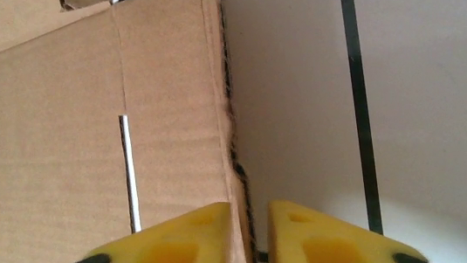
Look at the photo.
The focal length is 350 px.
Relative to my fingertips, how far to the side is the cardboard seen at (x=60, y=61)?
left by 10.0 cm
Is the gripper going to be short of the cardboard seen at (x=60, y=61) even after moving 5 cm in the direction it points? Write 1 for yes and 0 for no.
1
